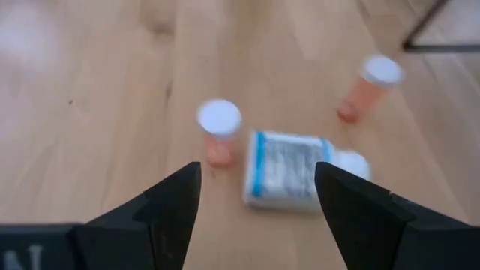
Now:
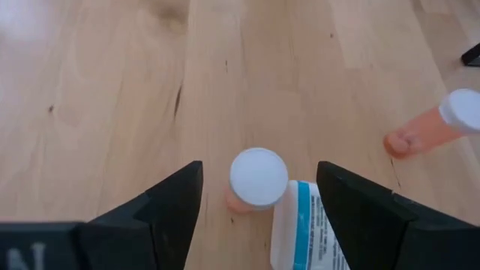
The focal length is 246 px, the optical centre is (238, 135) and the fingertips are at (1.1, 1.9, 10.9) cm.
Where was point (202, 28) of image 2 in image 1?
[187, 37]
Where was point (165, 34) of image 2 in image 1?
[158, 45]
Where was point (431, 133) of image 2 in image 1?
[363, 94]
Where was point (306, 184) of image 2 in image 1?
[263, 133]
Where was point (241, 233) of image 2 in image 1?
[221, 188]
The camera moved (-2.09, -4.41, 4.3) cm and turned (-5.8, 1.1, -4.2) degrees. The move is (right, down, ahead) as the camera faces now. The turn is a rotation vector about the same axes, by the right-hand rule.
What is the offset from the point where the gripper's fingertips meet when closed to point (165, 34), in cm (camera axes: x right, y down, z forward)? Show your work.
Same point in image 1: (158, 45)
Lens distortion: small
With the camera's turn undone = (158, 45) rotated by (5.8, -1.1, 4.2) degrees = (157, 9)
Parallax in y = 9 - 34 = -25 px
Pixels from centre = 9 - 135 = -126 px
Depth = (focal length · move down - pixels from centre · move ahead) / parallax = (246 · (-4.41) - (-126) · 4.3) / (-25) = (-1084.86 - (-541.8)) / (-25) = -543.06 / (-25) = 21.7 cm
Right of the camera = (x - centre x) · depth / focal length = (165 - 238) · 21.7 / 246 = -6.4 cm
Down from the camera = (y - centre y) · depth / focal length = (34 - 135) · 21.7 / 246 = -8.9 cm
Offset = (right, down, depth) - fingertips = (-6.4, -8.9, 21.7) - (1.1, 1.9, 10.9) = (-7.5, -10.8, 10.8) cm
Between the fingers? no
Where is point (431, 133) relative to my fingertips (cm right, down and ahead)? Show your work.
Same point in image 1: (363, 94)
Lens distortion: small
With the camera's turn undone = (363, 94) rotated by (5.8, -1.1, 4.2) degrees = (363, 78)
Parallax in x = 363 - 431 = -68 px
Pixels from centre = 363 - 238 = 125 px
Depth = (focal length · move right - pixels from centre · move ahead) / parallax = (246 · (-2.09) - 125 · 4.3) / (-68) = (-514.14 - 537.5) / (-68) = -1051.64 / (-68) = 15.5 cm
Right of the camera ≈ 12.4 cm
Down from the camera ≈ -0.1 cm
Offset = (right, down, depth) - fingertips = (12.4, -0.1, 15.5) - (1.1, 1.9, 10.9) = (11.3, -2.0, 4.6) cm
Between the fingers? no
